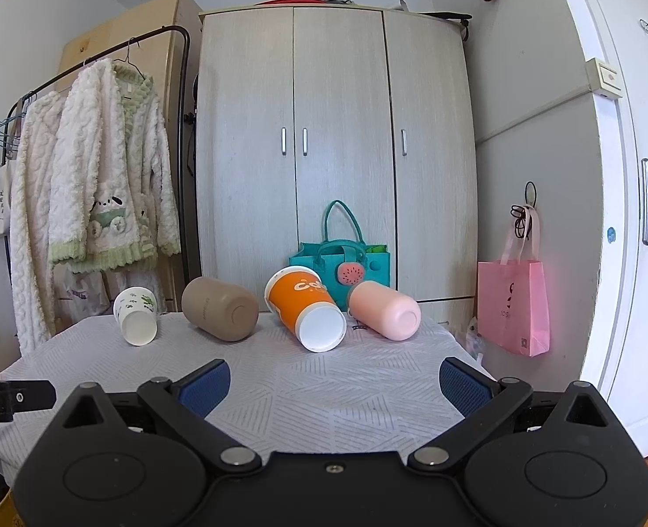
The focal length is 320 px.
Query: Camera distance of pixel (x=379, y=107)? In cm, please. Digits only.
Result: 109.0
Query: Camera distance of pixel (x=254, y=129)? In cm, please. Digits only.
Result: 105.8
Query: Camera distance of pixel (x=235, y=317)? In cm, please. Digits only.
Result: 39.5
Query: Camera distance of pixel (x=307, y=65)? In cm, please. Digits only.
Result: 104.0
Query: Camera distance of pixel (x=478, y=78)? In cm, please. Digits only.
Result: 107.0
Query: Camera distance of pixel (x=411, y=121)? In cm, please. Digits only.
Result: 110.7
